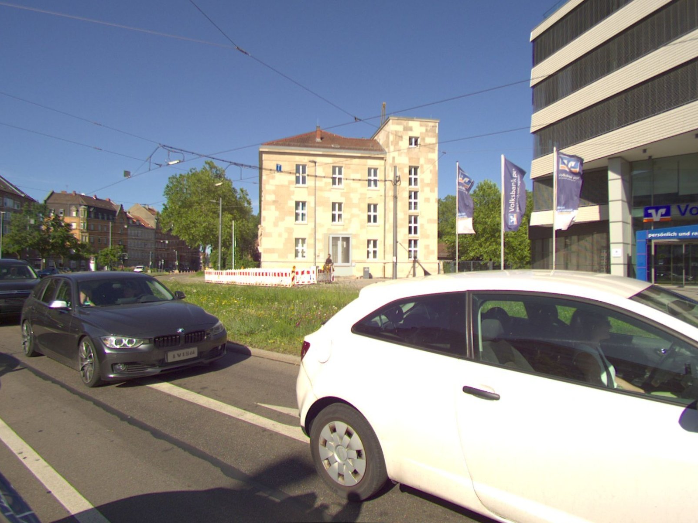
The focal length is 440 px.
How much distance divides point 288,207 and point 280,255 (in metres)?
4.53

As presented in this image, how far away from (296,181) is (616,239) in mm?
29721

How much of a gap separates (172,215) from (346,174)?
99.5ft

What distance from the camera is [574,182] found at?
72.1ft

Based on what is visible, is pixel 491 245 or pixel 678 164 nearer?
pixel 678 164

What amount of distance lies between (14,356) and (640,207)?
3408 centimetres

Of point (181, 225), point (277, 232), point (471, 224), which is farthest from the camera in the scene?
point (181, 225)

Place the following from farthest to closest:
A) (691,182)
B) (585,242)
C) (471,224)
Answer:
(585,242)
(691,182)
(471,224)

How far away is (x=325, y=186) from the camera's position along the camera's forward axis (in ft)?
140

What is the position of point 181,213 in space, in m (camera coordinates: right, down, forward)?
(-23.91, -6.68, 61.31)

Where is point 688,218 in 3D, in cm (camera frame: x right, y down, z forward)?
(2362, -290, 3116)

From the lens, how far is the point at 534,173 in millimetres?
35263

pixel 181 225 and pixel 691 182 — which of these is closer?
pixel 691 182

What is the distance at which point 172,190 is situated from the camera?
63.0 metres

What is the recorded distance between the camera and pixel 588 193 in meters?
32.3

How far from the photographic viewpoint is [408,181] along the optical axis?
42.8m

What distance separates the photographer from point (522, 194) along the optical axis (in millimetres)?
23385

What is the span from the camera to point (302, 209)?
42633 millimetres

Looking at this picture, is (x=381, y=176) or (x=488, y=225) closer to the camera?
(x=381, y=176)

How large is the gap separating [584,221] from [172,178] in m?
56.9

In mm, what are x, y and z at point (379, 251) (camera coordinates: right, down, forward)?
(2961, -1001, 43611)

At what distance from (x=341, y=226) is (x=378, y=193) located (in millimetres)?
5023

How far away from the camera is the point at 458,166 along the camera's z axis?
980 inches
